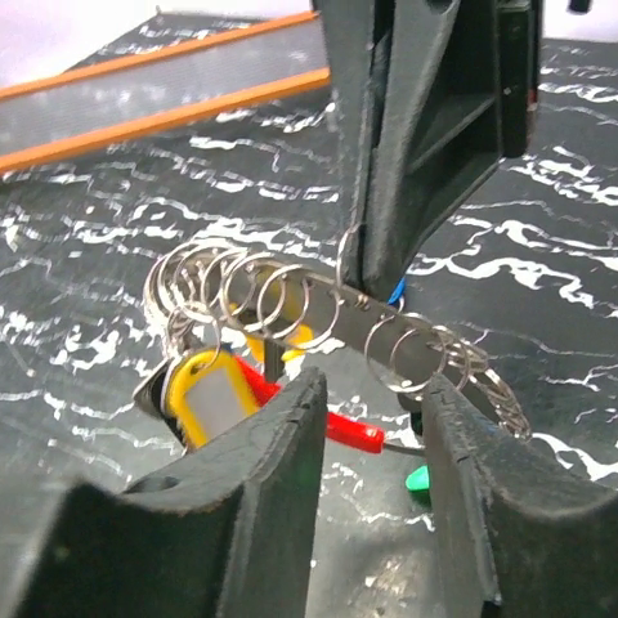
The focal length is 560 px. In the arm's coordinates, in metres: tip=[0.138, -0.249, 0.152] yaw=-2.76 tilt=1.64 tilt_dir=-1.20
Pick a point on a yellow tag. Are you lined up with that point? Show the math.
Yellow tag: at (211, 402)
Spot straight below the gripper: (401, 568)
Gap right in the image ≈ -0.049 m
Gap up in the image ≈ 0.006 m
Image right, in the arm's axes = (cos(yaw), sin(yaw)) = (cos(-2.76), sin(-2.76)) = (-0.928, -0.372)
Image up, in the arm's axes = (-sin(yaw), cos(yaw)) = (0.372, -0.928)
Move = gap right × image right + gap up × image up = -0.049 × (-0.928, -0.372) + 0.006 × (0.372, -0.928) = (0.048, 0.013) m
New position = tip + move = (0.138, -0.249) + (0.048, 0.013) = (0.186, -0.236) m
Length of the move = √(0.048² + 0.013²) = 0.050 m
Lined up (within 0.02 m)? 0.050 ≥ 0.02, so no
